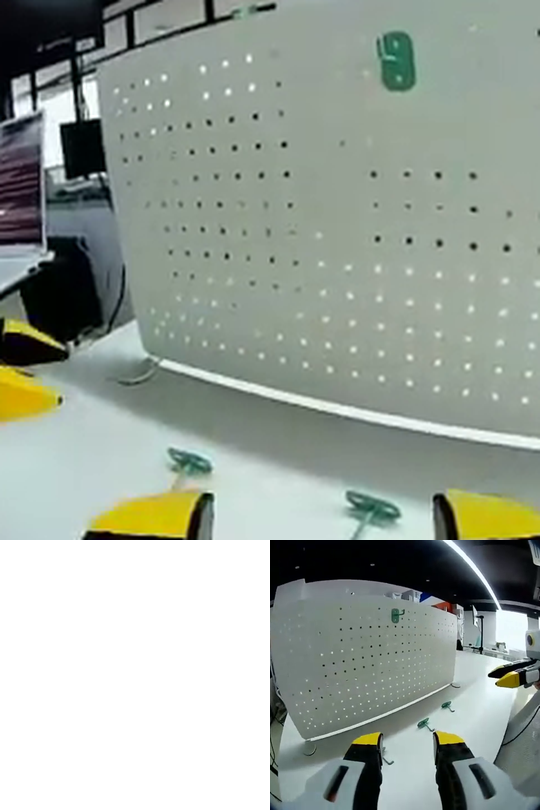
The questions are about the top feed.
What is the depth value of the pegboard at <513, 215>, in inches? About 11.8 in.
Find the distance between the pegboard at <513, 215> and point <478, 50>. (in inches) About 4.7 in.
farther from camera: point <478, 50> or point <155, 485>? Point <155, 485>.
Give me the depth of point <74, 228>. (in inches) About 105.4 in.
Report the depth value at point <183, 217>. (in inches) About 18.6 in.
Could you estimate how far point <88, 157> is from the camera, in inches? About 107.0 in.
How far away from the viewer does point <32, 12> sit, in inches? About 22.2 in.
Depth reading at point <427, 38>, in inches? About 11.4 in.
